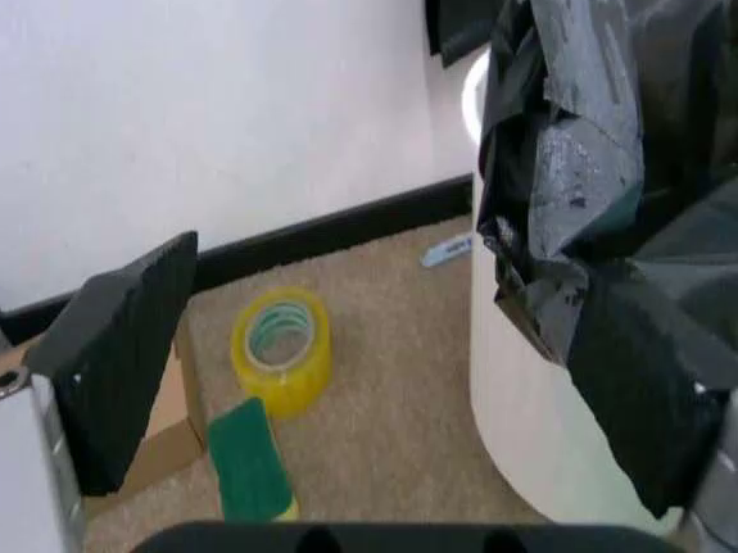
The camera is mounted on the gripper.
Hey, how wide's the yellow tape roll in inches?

4.6 inches or so.

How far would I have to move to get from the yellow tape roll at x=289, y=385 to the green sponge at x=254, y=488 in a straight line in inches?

3.5 inches

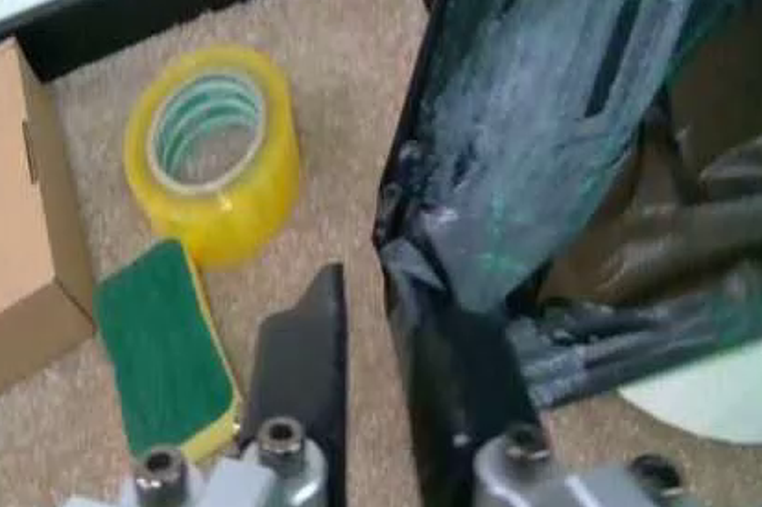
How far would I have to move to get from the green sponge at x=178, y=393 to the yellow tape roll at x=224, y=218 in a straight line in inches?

3.7 inches

